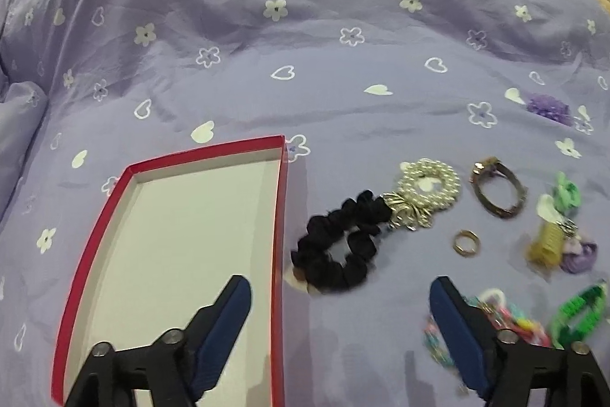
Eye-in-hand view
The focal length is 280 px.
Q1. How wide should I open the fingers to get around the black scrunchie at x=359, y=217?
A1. 5.5 cm

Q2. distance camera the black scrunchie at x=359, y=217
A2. 21.4 cm

